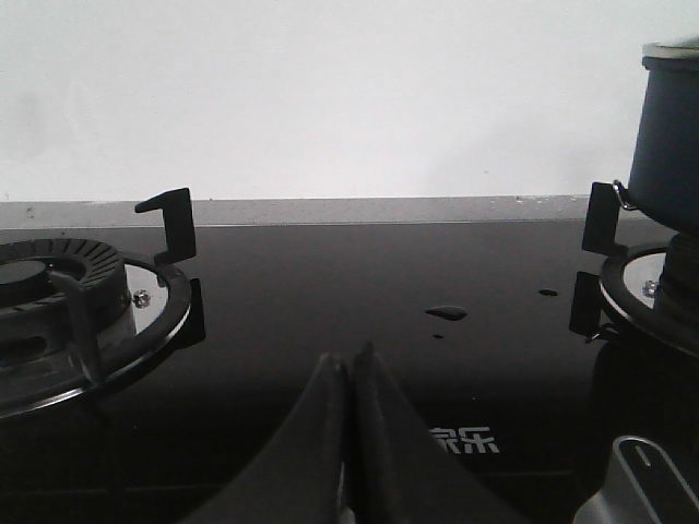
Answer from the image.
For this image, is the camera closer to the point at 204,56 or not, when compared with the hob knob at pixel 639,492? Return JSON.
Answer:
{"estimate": false}
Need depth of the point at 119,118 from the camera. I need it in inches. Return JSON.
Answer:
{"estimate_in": 20.6}
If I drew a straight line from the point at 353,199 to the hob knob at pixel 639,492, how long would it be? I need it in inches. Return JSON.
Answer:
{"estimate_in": 16.7}
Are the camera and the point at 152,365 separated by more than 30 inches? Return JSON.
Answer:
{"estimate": false}
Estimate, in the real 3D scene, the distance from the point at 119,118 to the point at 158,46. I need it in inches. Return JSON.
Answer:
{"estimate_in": 3.1}
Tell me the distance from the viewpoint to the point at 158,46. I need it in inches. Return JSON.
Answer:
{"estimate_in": 19.7}
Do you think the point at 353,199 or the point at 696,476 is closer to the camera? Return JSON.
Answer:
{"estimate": "point at 696,476"}
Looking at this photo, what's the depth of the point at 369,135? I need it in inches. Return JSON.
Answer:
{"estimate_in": 21.3}
